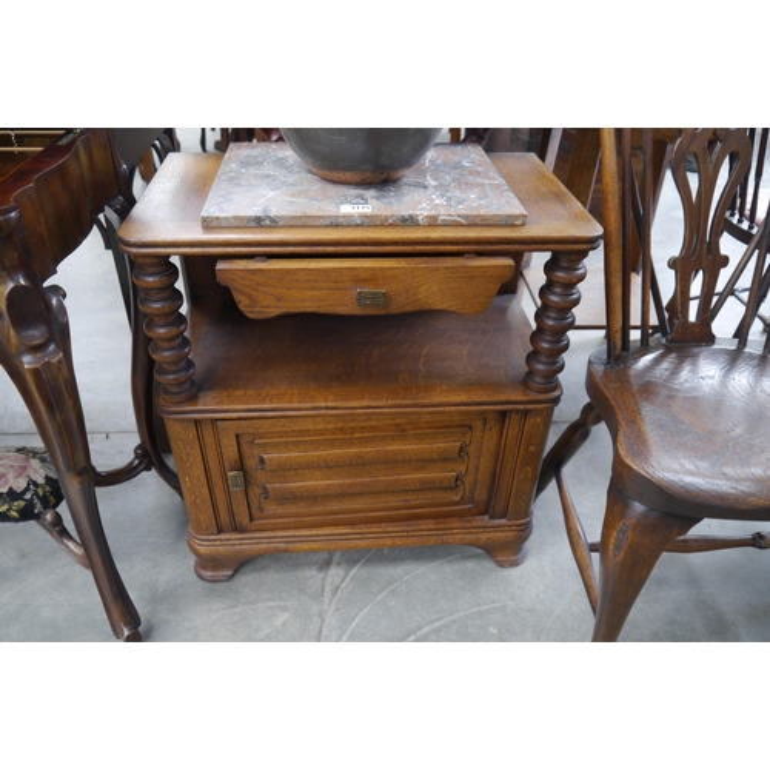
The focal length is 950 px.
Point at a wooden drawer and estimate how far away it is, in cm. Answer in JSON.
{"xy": [362, 284], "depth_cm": 132.2}
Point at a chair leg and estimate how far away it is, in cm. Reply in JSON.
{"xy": [629, 558], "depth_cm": 133.8}
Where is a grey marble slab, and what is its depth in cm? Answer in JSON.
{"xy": [333, 204], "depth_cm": 132.6}
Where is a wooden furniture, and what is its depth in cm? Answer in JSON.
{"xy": [354, 371], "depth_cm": 151.8}
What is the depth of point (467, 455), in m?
1.58
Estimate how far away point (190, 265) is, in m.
1.65
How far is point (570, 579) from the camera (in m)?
1.74
